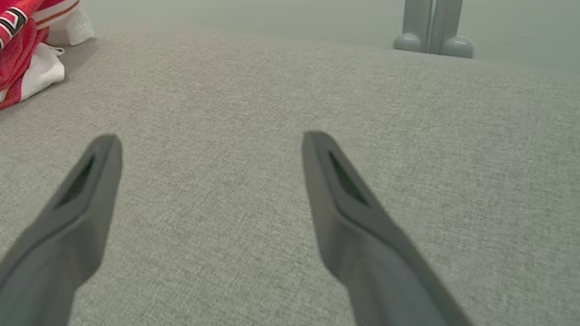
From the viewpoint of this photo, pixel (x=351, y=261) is 8.6 cm away.
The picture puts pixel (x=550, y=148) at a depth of 27.8 cm.
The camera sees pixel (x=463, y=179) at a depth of 25.8 cm.
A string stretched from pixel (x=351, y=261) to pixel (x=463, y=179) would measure 18.9 cm.
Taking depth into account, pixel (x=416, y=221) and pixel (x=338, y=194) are 15.5 cm apart.
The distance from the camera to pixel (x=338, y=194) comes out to 9.2 cm.
